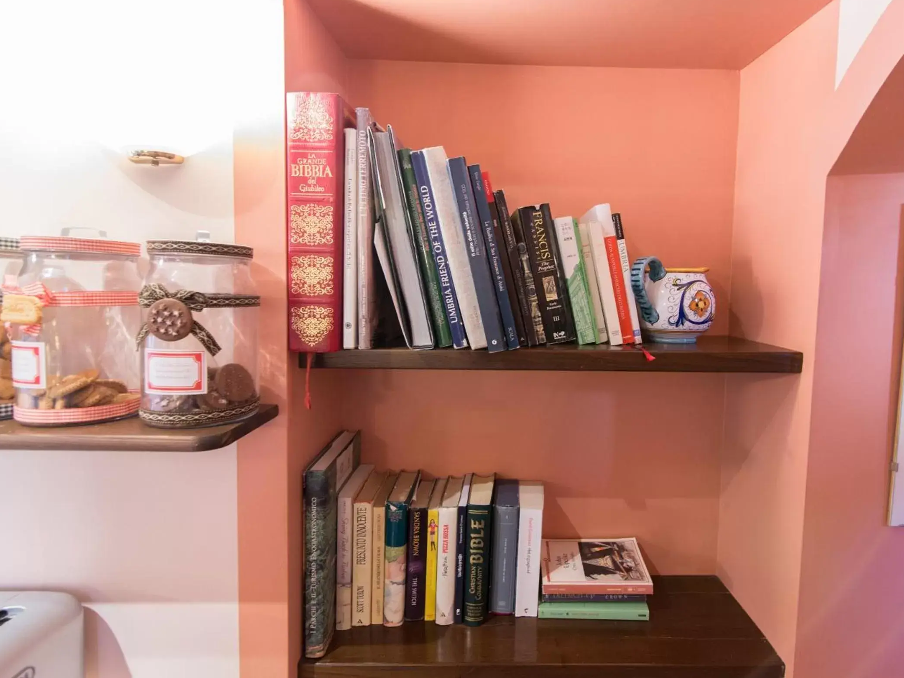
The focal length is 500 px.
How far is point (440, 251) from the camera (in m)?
0.786
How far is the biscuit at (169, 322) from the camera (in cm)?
66.0
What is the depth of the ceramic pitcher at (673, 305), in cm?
87.1
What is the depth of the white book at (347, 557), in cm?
91.2
